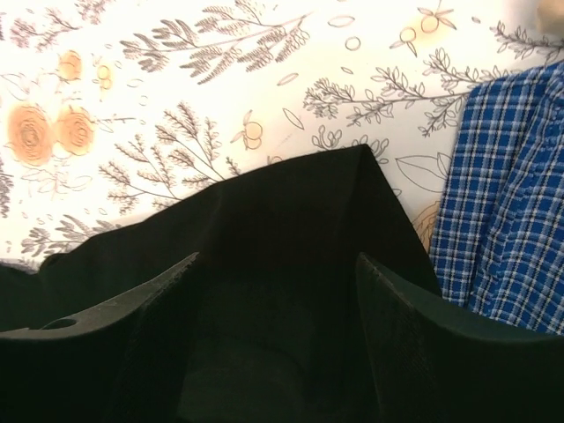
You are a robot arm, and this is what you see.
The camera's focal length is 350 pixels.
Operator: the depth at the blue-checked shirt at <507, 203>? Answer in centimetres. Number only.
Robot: 12.8
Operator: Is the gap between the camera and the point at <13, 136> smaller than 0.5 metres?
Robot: Yes
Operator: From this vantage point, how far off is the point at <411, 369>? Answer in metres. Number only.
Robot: 0.084
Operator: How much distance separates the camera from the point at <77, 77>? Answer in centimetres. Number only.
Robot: 20.5
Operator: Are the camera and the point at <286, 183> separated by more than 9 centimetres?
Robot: Yes
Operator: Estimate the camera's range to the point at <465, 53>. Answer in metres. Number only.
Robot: 0.138
